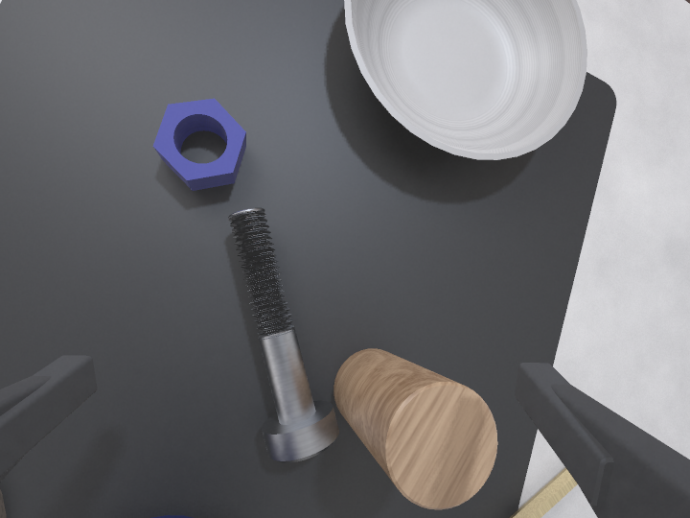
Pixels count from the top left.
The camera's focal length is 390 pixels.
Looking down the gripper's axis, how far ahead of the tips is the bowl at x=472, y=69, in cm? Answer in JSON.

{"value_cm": 14.0}

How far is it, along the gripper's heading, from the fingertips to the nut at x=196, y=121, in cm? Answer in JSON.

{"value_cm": 8.7}

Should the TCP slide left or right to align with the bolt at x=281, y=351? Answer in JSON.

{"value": "left"}

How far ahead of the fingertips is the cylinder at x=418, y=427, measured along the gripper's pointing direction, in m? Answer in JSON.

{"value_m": 0.011}

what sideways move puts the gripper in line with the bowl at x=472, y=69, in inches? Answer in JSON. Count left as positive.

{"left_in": -3.1}

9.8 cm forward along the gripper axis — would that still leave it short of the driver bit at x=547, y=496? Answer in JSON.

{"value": false}

